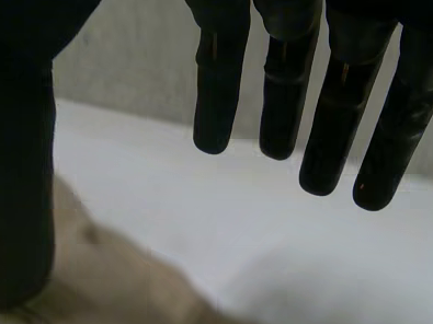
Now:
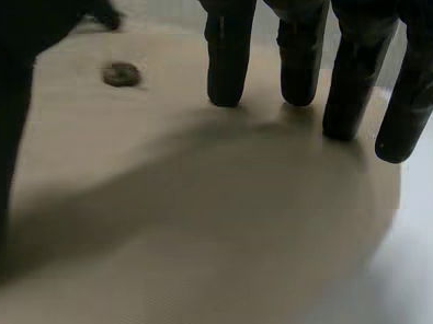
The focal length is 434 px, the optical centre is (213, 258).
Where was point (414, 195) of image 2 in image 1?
[211, 229]
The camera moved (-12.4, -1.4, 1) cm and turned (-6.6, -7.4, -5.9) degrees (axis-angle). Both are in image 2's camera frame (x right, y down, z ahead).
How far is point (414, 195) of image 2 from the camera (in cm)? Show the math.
In image 1: (211, 229)
Lens distortion: small
Corrected for the turn = (211, 229) rotated by (6.6, 7.4, 5.9) degrees = (273, 181)
Parallax in x = 273 - 414 = -141 px
Pixels from centre = 273 - 213 = 60 px
Depth = (focal length * move right - pixels from centre * move ahead) / parallax = (434 * (-12.4) - 60 * 1) / (-141) = (-5381.6 - 60) / (-141) = -5441.6 / (-141) = 38.6 cm
